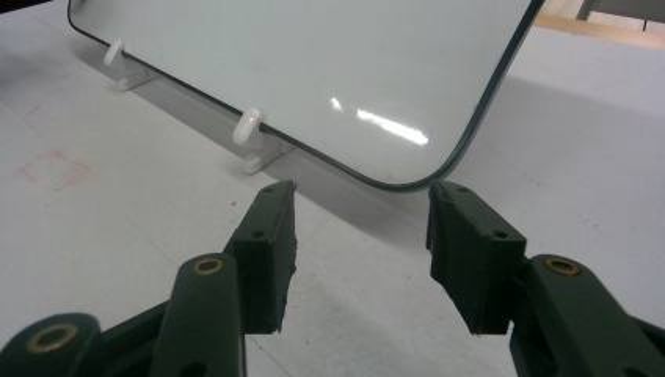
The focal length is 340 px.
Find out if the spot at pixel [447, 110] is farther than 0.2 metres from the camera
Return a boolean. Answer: False
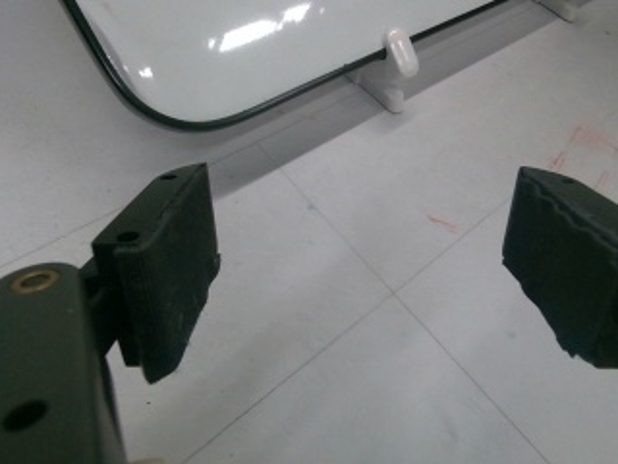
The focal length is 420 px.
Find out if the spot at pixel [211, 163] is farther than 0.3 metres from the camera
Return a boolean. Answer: False
